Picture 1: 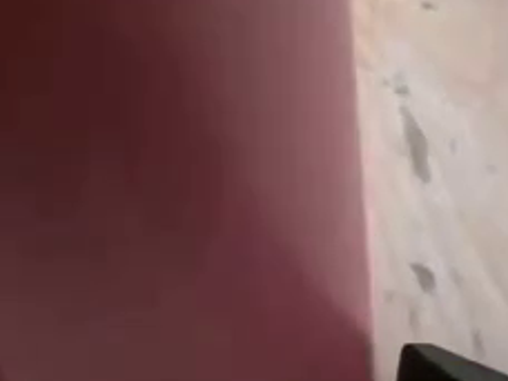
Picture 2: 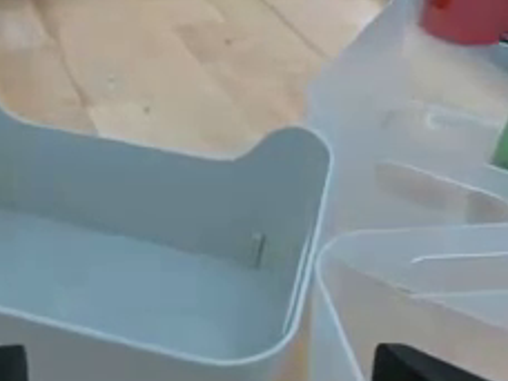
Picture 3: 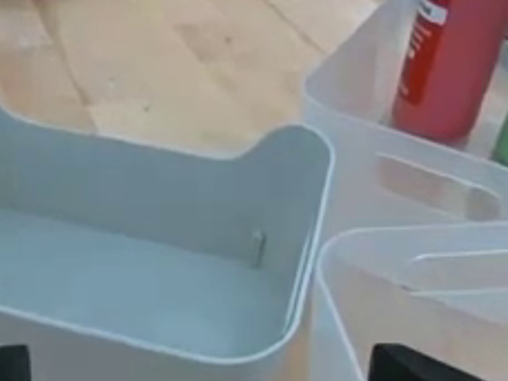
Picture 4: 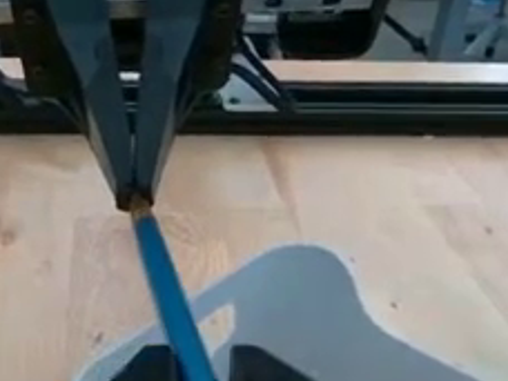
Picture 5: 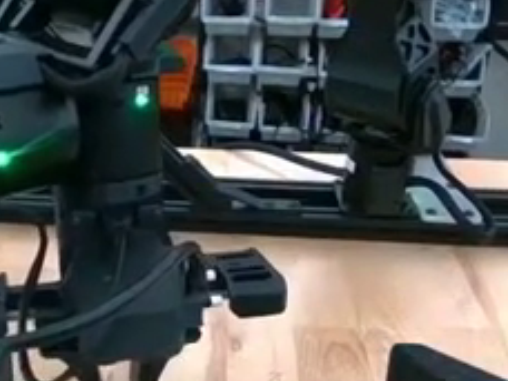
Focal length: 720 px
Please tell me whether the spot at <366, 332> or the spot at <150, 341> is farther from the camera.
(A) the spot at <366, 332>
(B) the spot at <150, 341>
A
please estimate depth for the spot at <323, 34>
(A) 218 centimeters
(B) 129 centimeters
A
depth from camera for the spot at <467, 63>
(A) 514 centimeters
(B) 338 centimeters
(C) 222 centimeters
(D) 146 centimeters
C
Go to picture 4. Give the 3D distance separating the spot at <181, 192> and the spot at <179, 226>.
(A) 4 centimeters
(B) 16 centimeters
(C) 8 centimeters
A
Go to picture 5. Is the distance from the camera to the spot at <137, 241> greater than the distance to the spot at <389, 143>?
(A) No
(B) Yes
A
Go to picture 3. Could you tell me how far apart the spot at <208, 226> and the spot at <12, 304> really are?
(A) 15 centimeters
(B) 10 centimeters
B
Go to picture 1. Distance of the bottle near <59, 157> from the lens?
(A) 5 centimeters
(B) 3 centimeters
A
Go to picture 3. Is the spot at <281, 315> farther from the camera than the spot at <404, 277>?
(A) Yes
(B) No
A
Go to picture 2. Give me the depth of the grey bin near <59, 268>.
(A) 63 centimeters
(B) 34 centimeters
B
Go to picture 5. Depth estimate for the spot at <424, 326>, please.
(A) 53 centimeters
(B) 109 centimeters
A
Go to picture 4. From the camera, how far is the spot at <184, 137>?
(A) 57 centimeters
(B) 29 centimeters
A
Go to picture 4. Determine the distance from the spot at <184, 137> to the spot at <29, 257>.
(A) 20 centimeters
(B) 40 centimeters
A
